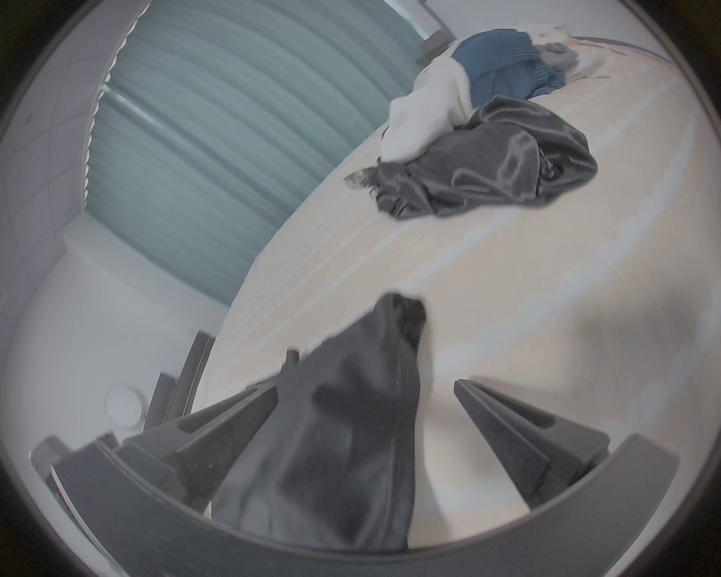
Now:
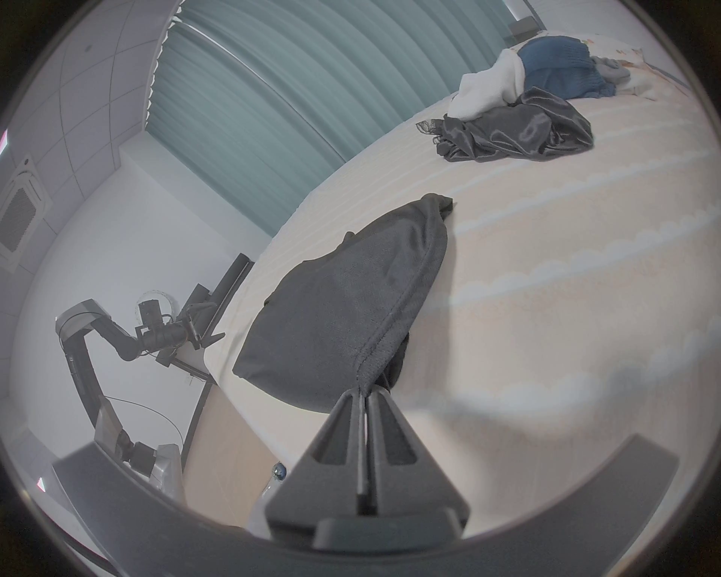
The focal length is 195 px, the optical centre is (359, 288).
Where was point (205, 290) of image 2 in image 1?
[170, 379]
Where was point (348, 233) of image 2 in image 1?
[291, 353]
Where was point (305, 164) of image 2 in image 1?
[246, 228]
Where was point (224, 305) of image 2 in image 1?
[194, 391]
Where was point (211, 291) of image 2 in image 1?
[176, 377]
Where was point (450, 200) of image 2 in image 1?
[417, 302]
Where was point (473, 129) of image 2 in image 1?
[422, 172]
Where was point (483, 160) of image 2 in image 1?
[447, 215]
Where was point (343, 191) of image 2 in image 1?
[284, 262]
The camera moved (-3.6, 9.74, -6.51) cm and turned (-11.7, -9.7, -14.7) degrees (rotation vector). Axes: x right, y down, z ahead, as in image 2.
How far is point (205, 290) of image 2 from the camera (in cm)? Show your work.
Match in image 1: (170, 379)
Lens distortion: too large to triangulate
Estimated depth ≈ 197.3 cm
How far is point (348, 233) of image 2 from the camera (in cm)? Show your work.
Match in image 1: (291, 353)
Lens distortion: small
Without the rotation = (291, 353) rotated by (11.7, 9.7, 14.7) degrees = (320, 296)
Parallax in y = 296 − 233 = 63 px
Pixels from centre = 296 − 288 = 8 px
Depth = (focal length × move down − pixels from centre × move ahead) / parallax = (195 × 9.74 − 8 × (-6.51)) / 63 = (1899.3 − (-52.08)) / 63 = 1951.38 / 63 = 31.0 cm
